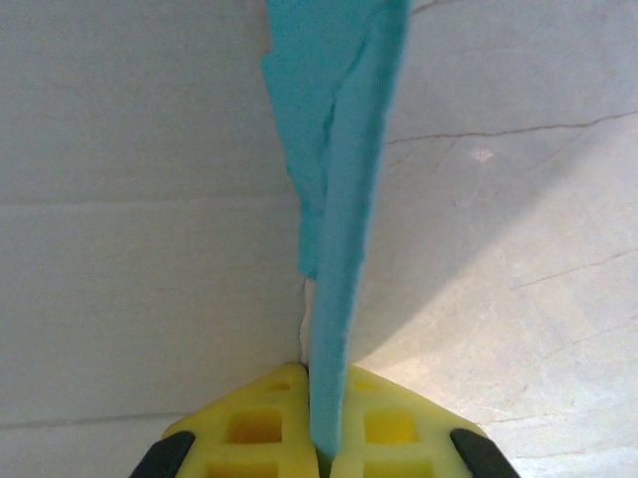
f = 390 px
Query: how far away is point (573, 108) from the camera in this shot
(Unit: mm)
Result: I'd estimate 62 mm.
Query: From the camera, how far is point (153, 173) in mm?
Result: Somewhere near 62 mm.
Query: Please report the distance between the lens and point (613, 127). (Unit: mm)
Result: Roughly 64 mm.
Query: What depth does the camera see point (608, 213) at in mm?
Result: Estimated at 74 mm.
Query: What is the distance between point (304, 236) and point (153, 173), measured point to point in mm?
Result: roughly 27 mm
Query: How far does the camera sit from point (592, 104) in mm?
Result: It's 62 mm away.
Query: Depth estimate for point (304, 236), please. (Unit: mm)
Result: Roughly 70 mm.
